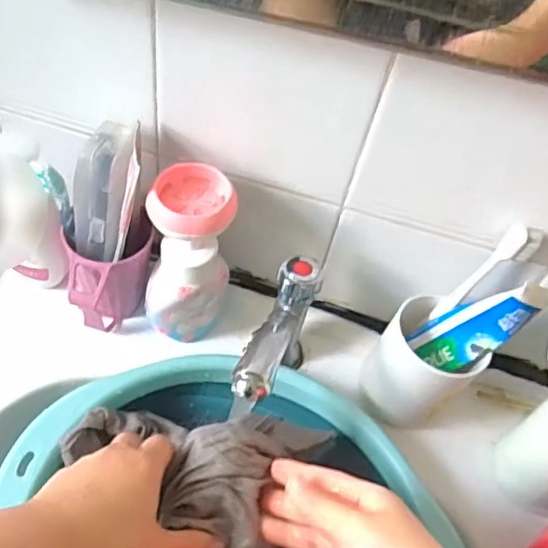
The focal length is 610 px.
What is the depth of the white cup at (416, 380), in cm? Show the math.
Edge pixels: (407, 427), (489, 353)
Actual size: about 8.7 cm
Apparent size = sqrt((489 - 407)^2 + (427 - 353)^2) = 110 px
Distance = focal length * actual size / apparent size = 610 * 8.7 / 110 = 48.2 cm
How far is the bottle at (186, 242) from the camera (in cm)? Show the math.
Edge pixels: (191, 162), (190, 342)
Actual size: about 14.6 cm
Apparent size = sqrt((191 - 190)^2 + (342 - 162)^2) = 180 px
Distance = focal length * actual size / apparent size = 610 * 14.6 / 180 = 49.5 cm
